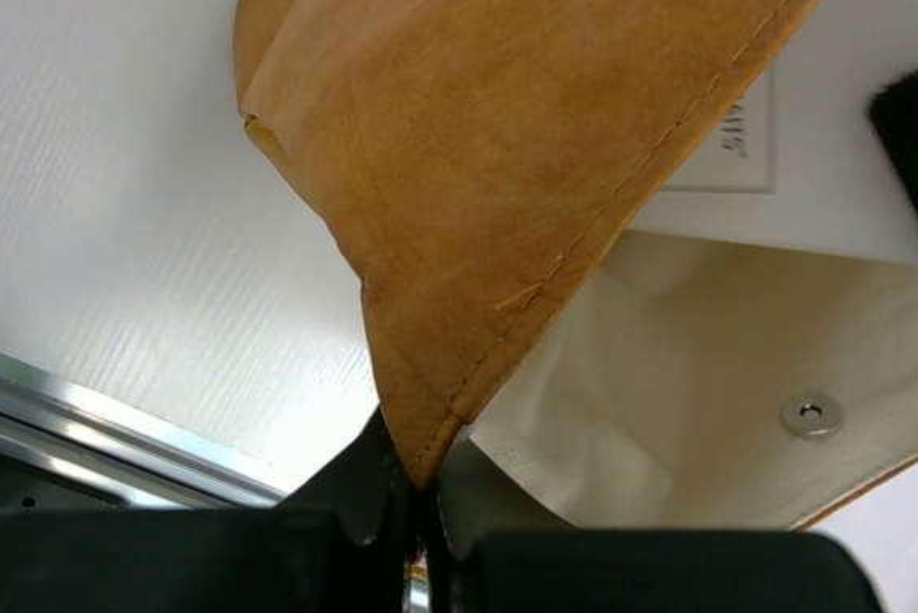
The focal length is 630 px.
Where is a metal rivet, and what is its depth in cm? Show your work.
Pixel: (812, 415)
Endpoints: (811, 393), (811, 436)
Apparent span = 436 - 393 = 43 px
Actual span: about 1.4 cm
Depth = focal length * actual span / apparent span = 630 * 1.4 / 43 = 20.5 cm
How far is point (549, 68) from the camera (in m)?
0.112
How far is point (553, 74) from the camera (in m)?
0.111
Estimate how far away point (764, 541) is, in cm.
3.4
